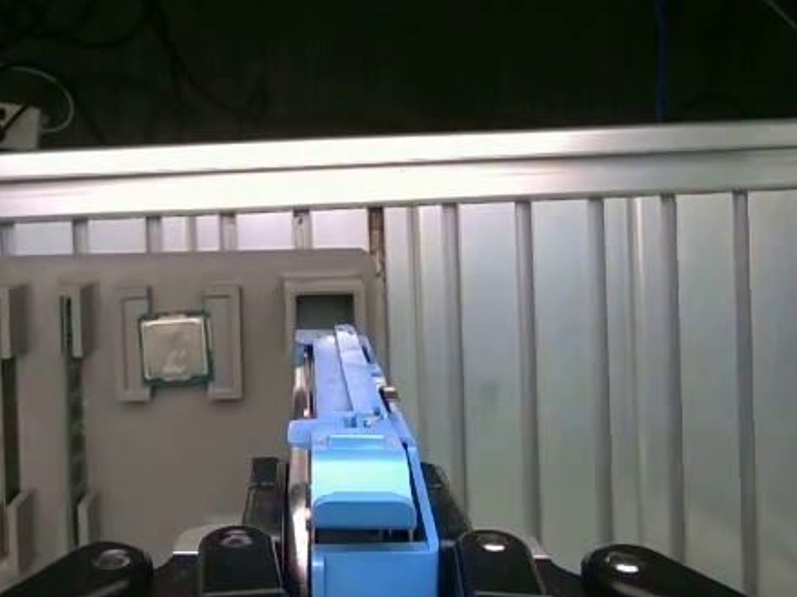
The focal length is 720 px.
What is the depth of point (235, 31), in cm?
121.9
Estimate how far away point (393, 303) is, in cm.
39.1
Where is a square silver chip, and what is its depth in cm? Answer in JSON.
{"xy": [177, 348], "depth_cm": 36.8}
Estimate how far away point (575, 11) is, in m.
1.231
